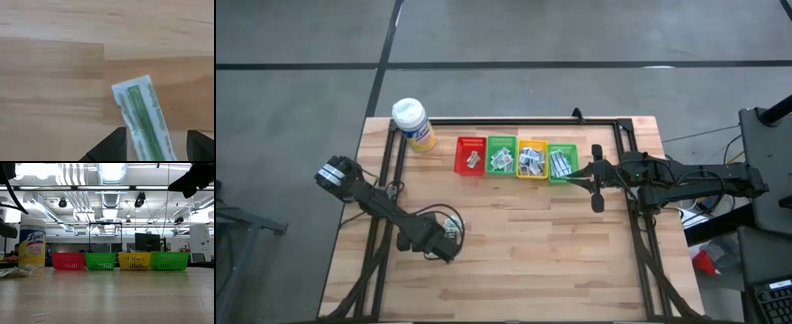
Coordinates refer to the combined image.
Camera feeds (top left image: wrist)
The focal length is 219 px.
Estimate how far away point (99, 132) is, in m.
0.123
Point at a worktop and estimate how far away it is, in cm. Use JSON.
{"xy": [23, 58], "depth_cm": 11.4}
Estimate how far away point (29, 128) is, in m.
0.129
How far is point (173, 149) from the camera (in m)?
0.119
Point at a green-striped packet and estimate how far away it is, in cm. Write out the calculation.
Location: (146, 128)
Endpoints: (130, 136), (166, 123)
Span in pixels = √((166 - 130)² + (136 - 123)²) = 38 px
Physical span ≈ 2.1 cm
Depth = focal length × physical span / span in pixels = 219 × 2.1 / 38 = 12.1 cm
